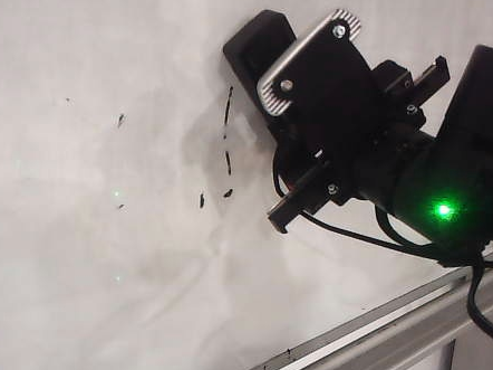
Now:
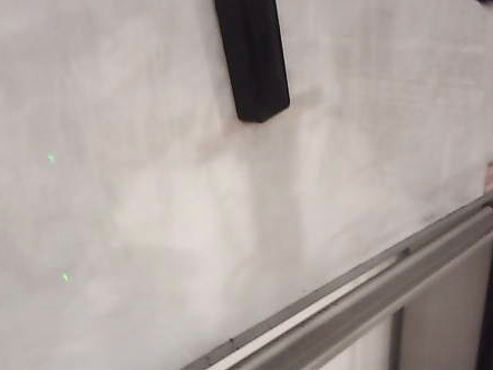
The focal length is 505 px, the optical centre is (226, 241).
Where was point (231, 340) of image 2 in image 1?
[289, 351]
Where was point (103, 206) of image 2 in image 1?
[181, 210]
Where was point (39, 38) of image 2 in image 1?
[140, 48]
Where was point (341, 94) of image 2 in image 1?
hidden
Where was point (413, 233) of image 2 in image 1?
hidden
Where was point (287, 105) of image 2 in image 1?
hidden
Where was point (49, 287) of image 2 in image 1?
[126, 284]
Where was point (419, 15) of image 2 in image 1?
out of view
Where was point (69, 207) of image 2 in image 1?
[151, 209]
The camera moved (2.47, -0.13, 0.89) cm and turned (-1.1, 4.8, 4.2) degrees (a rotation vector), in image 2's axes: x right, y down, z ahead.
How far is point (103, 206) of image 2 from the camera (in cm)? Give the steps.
In image 1: (181, 210)
Lens distortion: small
Without the rotation = (181, 210) rotated by (1.1, -4.8, -4.2) degrees = (135, 205)
Disparity in x = 135 - 103 = 32 px
Pixels from centre = 135 - 226 = -91 px
Depth = (focal length * move right - pixels from centre * move ahead) / disparity = (505 * 2.47 - (-91) * 0.89) / 32 = (1247.35 - (-80.99)) / 32 = 1328.34 / 32 = 41.5 cm
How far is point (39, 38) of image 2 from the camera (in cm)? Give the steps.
In image 1: (140, 48)
Lens distortion: small
Without the rotation = (140, 48) rotated by (1.1, -4.8, -4.2) degrees = (80, 42)
Disparity in x = 80 - 39 = 41 px
Pixels from centre = 80 - 226 = -146 px
Depth = (focal length * move right - pixels from centre * move ahead) / disparity = (505 * 2.47 - (-146) * 0.89) / 41 = (1247.35 - (-129.94)) / 41 = 1377.29 / 41 = 33.6 cm
